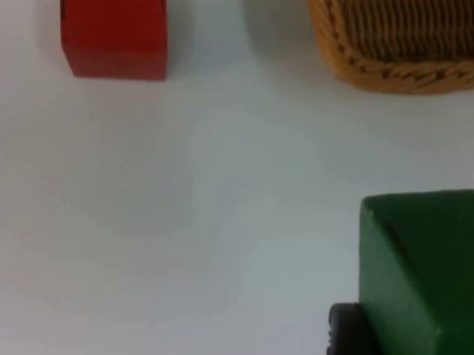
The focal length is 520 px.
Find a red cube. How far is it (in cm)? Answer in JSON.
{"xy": [113, 22], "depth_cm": 25.5}
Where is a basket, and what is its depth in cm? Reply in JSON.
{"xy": [394, 38], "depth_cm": 32.9}
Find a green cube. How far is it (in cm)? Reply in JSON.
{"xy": [450, 258], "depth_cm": 8.0}
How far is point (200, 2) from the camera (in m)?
0.316
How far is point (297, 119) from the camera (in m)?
0.325
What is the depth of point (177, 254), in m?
0.303
